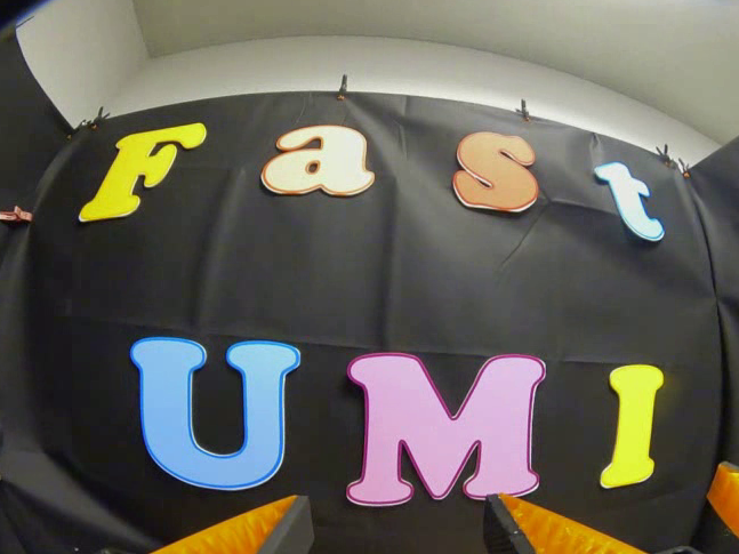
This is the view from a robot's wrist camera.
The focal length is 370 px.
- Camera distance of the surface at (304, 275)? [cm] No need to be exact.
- Its depth is about 65 cm.
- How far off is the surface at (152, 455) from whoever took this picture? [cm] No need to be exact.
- Roughly 55 cm from the viewpoint.
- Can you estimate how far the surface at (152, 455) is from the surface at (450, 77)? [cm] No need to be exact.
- It's about 217 cm.
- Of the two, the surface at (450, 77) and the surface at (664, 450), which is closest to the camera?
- The surface at (664, 450), it seems.
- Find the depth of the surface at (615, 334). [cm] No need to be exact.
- Around 64 cm.
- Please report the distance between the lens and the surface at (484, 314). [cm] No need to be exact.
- Around 64 cm.
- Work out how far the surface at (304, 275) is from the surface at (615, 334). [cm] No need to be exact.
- Looks like 63 cm.
